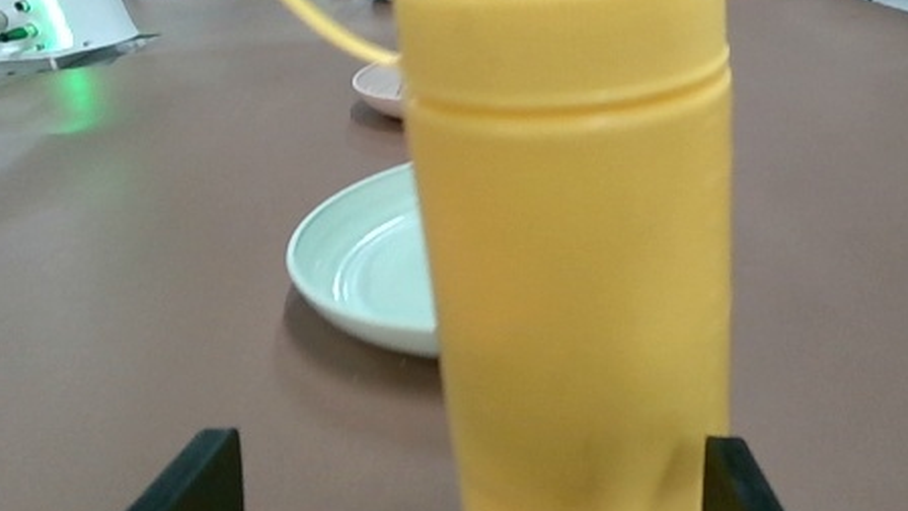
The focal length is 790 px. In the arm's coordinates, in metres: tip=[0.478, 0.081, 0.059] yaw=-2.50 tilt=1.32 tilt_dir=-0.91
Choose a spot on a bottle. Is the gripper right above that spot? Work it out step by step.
Bottle: at (568, 264)
Where the gripper would land: (480, 453)
Gap right in the picture: about 0.021 m
Gap up in the picture: about -0.020 m, ignoring height (the point only appears above the landing spot because of the viewpoint)
Picture right, in the arm's axes = (cos(yaw), sin(yaw)) = (cos(-2.50), sin(-2.50)) = (-0.801, -0.598)
Picture up, in the arm's axes = (-sin(yaw), cos(yaw)) = (0.598, -0.801)
Move = gap right * picture right + gap up * picture up = 0.021 * (-0.801, -0.598) + (-0.020) * (0.598, -0.801) = (-0.029, 0.003) m
New position = tip + move = (0.478, 0.081) + (-0.029, 0.003) = (0.449, 0.084) m
Length of the move = sqrt((-0.029)^2 + 0.003^2) = 0.029 m
Lined up (within 0.02 m)? 0.029 >= 0.02, so no
